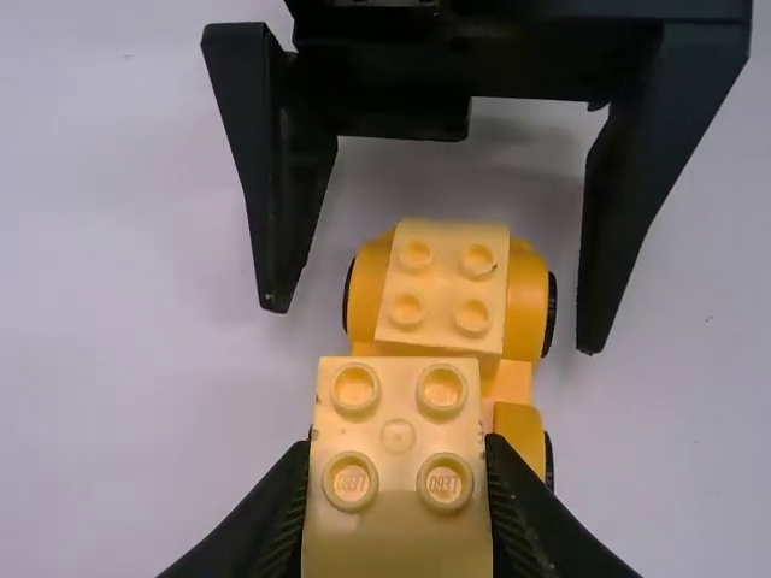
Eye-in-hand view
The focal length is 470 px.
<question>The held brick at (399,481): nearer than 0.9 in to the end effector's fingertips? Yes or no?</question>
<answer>yes</answer>
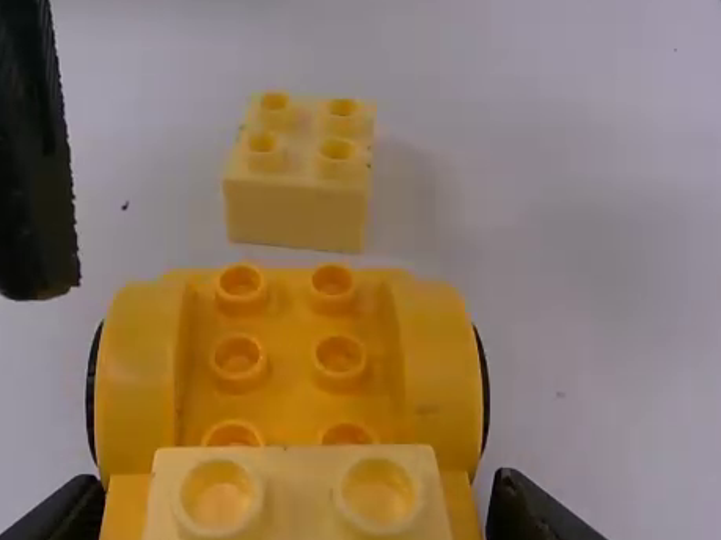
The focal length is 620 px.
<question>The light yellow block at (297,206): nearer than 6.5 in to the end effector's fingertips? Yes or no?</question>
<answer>yes</answer>
